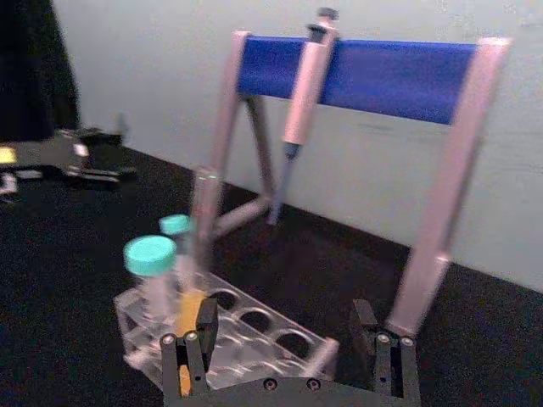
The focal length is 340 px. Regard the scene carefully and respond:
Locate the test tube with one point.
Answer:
(203,230)

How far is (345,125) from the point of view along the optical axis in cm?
48.4

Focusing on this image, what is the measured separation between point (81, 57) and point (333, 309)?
34.13 inches

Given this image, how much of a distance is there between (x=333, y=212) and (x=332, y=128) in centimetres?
13.6

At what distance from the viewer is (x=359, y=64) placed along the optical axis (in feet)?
1.091

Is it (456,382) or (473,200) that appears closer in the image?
(456,382)

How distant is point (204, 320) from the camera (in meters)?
0.147

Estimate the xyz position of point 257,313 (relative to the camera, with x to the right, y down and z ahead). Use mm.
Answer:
(-13, 117, 358)

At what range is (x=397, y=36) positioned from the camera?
40.3cm

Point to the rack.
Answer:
(254,327)

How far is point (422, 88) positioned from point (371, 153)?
0.181 meters

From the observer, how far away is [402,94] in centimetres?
31.0

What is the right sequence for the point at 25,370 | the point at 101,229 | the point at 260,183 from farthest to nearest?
1. the point at 260,183
2. the point at 101,229
3. the point at 25,370

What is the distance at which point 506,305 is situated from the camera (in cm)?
37.7

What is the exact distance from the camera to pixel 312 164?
21.25 inches

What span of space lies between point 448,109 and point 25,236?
548mm

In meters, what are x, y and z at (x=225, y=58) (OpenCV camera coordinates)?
(-0.076, -0.251, 0.576)

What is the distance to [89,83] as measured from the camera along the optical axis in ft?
2.813
